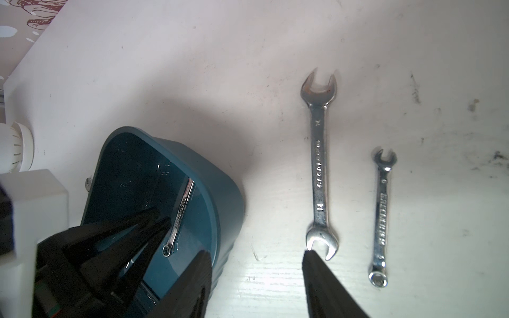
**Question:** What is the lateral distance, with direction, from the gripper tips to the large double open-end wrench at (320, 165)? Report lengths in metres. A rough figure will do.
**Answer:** 0.06 metres right

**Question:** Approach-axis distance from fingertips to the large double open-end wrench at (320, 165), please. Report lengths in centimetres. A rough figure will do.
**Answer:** 7 centimetres

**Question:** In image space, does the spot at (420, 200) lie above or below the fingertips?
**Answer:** above

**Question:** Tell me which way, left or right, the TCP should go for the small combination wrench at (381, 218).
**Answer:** right

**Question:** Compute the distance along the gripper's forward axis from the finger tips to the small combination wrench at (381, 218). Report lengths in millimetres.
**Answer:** 42 millimetres

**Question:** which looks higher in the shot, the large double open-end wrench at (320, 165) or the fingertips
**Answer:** the large double open-end wrench at (320, 165)

